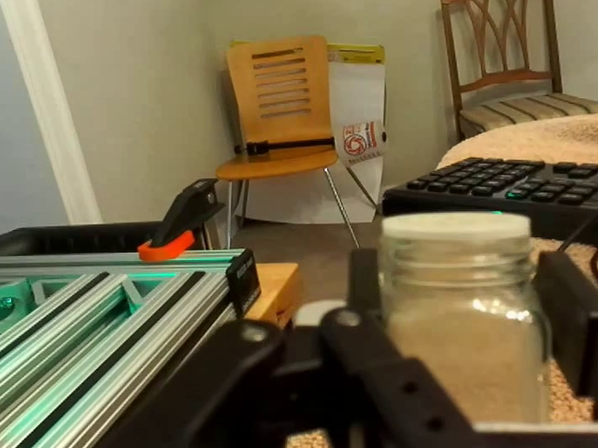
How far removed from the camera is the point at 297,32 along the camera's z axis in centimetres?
251.0

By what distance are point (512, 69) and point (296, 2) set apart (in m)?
0.886

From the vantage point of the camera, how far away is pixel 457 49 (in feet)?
7.555

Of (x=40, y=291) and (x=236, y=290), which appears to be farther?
(x=40, y=291)

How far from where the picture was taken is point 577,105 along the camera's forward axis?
79.21 inches

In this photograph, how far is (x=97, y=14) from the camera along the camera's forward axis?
1899 millimetres

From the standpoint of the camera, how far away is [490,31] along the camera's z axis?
225.4cm

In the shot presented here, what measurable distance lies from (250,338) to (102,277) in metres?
0.353

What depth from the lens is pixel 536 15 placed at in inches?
87.28

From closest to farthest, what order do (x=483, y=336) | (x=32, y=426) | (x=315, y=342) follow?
(x=315, y=342) < (x=483, y=336) < (x=32, y=426)

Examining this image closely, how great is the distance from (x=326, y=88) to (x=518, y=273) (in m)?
2.299

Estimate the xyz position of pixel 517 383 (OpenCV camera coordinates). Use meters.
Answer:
(0.054, 0.039, 0.149)

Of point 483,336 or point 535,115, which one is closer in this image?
point 483,336

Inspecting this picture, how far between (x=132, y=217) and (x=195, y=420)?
198.8cm

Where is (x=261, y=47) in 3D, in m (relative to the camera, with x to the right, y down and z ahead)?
(-0.144, -0.690, 2.433)

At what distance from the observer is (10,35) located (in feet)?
5.232

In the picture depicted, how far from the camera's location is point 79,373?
33.2 centimetres

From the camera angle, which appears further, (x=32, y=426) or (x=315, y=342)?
(x=32, y=426)

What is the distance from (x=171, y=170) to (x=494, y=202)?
1924 millimetres

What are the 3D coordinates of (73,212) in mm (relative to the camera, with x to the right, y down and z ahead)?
(-624, -33, 1776)

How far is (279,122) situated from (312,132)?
178 millimetres

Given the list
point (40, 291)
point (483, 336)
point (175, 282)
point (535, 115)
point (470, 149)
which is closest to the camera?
point (483, 336)

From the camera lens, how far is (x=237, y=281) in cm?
42.2
